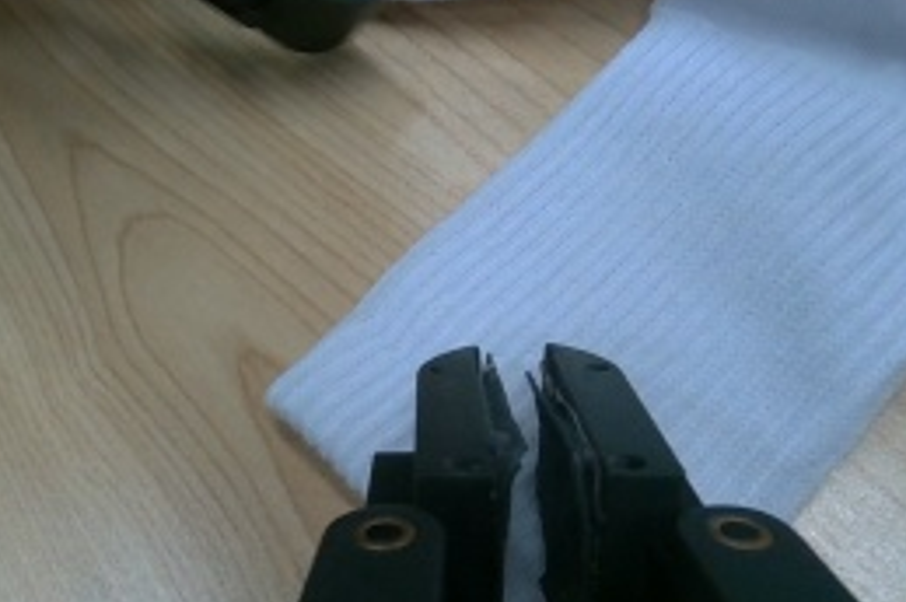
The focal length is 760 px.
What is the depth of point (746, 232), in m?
0.124
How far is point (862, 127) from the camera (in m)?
0.126
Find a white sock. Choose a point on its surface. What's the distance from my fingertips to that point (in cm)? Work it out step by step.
Where the fingertips would meet: at (506, 411), depth ≈ 11.2 cm
White sock: at (872, 113), depth ≈ 12.7 cm
Forward = object depth - fingertip depth = 12.7 - 11.2 = 1.5 cm
Right of the fingertips ≈ 6.3 cm
Down from the fingertips ≈ -4.9 cm
Total distance = √(forward² + right² + down²) = √(1.5² + 6.3² + (-4.9)²) = 8.1 cm
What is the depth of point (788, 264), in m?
0.120
